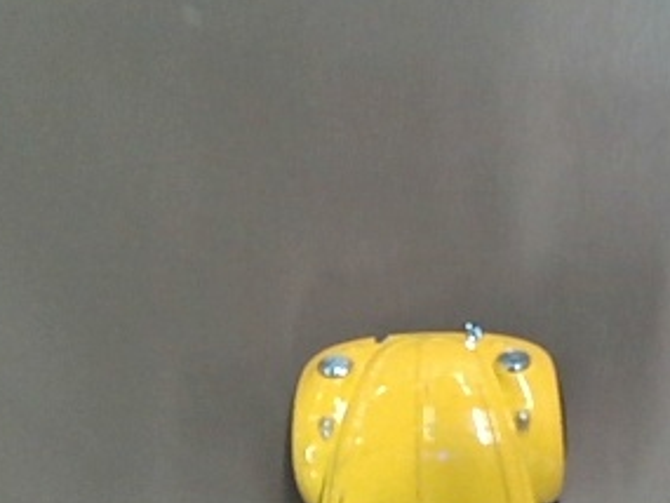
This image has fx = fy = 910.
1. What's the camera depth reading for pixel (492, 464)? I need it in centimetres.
14
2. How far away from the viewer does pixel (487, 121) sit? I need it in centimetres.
17
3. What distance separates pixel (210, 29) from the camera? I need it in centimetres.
18
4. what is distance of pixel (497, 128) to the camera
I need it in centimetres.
17
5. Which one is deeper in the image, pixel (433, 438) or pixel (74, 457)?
pixel (74, 457)
